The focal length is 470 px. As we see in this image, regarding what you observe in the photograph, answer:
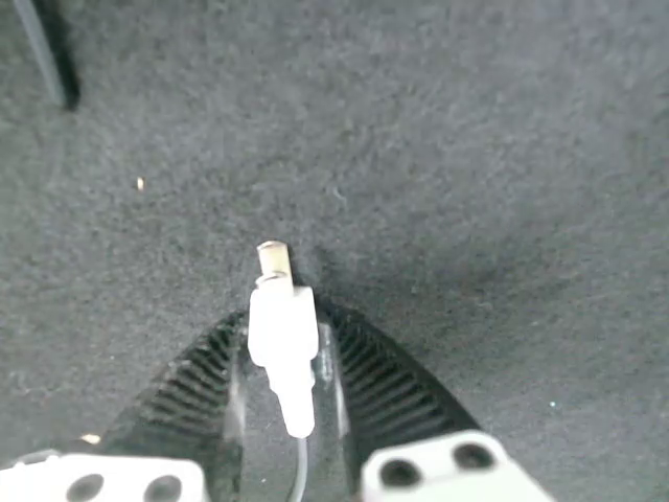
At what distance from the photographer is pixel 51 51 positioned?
4.17 inches

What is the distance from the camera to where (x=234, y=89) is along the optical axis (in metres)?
0.110

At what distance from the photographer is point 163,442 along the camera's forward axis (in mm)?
85

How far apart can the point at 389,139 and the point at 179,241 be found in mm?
63

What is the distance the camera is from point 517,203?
0.405 ft

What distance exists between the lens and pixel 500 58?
105 millimetres

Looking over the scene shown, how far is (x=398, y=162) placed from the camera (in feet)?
0.389

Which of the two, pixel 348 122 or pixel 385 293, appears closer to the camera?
pixel 348 122

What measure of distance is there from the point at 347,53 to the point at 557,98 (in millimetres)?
49

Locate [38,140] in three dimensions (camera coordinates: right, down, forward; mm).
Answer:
(-71, -25, 116)

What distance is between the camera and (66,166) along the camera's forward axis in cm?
12.0

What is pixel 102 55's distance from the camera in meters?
0.108

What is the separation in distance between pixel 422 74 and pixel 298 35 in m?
0.029

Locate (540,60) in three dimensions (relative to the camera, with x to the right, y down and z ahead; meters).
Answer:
(0.047, -0.041, 0.105)

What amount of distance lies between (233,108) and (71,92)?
0.122 ft
